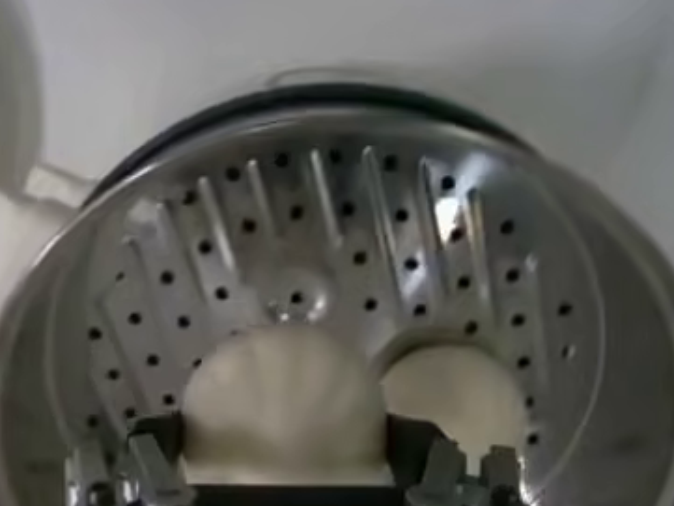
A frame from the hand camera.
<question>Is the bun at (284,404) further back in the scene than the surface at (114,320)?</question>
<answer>no</answer>
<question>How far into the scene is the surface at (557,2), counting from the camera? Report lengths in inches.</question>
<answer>16.0</answer>
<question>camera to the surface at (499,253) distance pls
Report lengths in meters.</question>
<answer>0.297</answer>
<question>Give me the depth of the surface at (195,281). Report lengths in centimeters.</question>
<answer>28.8</answer>
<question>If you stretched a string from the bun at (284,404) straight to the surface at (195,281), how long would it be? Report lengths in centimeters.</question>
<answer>9.1</answer>
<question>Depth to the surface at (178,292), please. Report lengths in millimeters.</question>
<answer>290</answer>
